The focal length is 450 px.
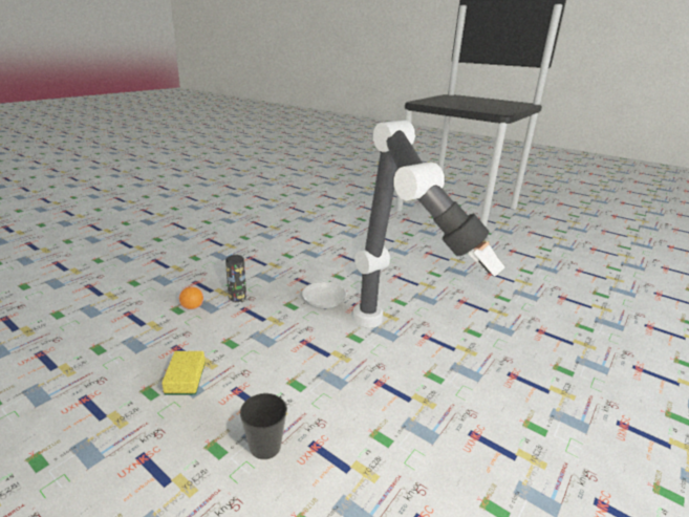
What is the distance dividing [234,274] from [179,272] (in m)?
0.293

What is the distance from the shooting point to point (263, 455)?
82.3 cm

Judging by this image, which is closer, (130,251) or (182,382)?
(182,382)

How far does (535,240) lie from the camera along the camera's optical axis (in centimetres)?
177.5

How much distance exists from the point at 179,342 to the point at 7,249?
35.26 inches

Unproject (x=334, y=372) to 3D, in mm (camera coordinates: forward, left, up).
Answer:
(1050, 26, -267)

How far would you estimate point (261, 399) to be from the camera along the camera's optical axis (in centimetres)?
85.2

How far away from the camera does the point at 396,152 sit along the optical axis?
35.13 inches

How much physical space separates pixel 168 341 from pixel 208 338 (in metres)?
0.098

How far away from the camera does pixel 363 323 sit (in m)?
1.205

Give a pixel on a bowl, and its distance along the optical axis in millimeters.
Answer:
(324, 295), 1341 millimeters

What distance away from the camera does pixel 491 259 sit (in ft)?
2.697

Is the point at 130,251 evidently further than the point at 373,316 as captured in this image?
Yes

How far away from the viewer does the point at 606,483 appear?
83.3cm

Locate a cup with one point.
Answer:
(261, 416)

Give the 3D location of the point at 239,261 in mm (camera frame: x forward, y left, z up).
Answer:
(1235, 293, -9)

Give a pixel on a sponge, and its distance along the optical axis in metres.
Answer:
(184, 373), 0.968 metres

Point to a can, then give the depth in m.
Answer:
(236, 278), 1.250 m

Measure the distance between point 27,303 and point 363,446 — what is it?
1028 mm

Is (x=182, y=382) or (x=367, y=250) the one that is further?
(x=367, y=250)

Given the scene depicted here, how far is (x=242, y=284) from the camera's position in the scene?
50.03 inches
